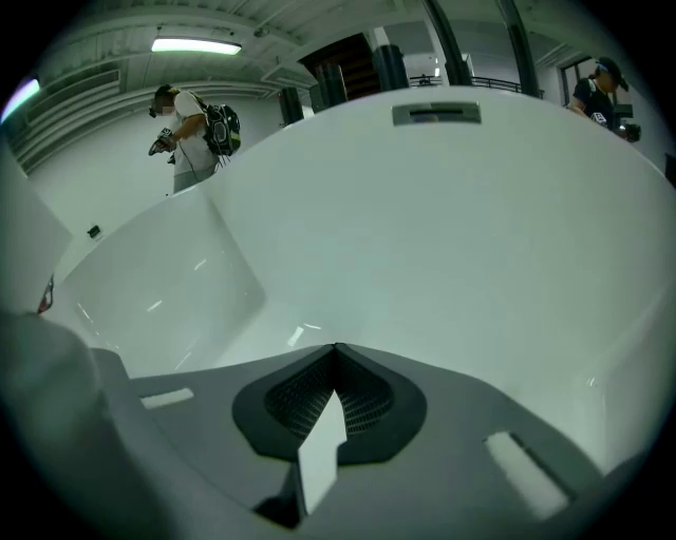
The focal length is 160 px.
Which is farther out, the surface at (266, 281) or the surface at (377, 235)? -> The surface at (266, 281).
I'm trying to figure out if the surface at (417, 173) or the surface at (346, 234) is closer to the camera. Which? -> The surface at (417, 173).
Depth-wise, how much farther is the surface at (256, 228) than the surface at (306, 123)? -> 20.9 cm.
